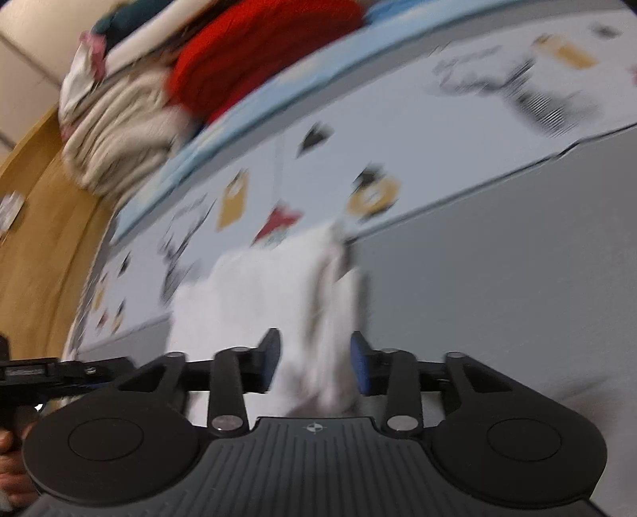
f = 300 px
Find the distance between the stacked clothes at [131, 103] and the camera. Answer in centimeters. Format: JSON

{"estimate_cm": 71.0}

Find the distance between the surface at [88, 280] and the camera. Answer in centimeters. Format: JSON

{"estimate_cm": 89.9}

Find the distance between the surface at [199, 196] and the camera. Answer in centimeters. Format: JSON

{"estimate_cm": 58.1}

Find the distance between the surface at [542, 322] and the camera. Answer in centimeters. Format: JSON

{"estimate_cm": 16.4}

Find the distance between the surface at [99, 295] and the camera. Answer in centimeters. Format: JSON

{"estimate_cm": 74.3}

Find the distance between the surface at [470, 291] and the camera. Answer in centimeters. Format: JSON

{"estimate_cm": 20.9}

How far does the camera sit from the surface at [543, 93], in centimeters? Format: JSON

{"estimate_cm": 23.1}

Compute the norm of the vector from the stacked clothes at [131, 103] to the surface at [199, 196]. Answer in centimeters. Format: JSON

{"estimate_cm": 52.4}

